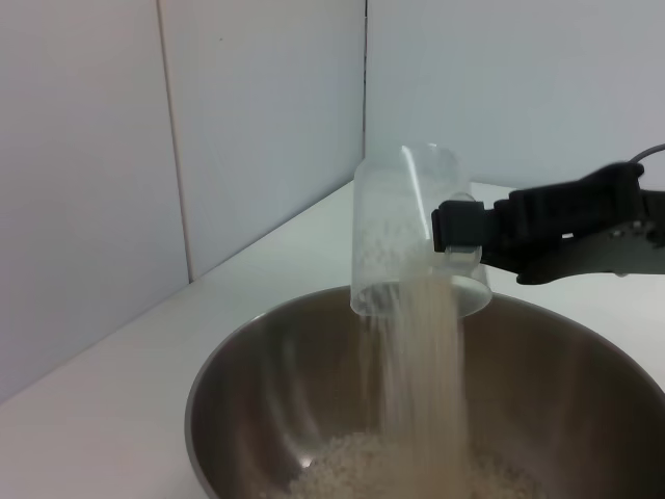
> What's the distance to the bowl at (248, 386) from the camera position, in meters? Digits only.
0.349
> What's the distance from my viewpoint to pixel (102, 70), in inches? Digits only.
17.8
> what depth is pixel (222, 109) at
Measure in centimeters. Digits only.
58.2
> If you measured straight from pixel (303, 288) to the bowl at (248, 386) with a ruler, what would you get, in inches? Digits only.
9.2
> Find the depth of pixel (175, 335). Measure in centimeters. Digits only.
51.1
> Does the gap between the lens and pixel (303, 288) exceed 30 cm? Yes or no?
Yes
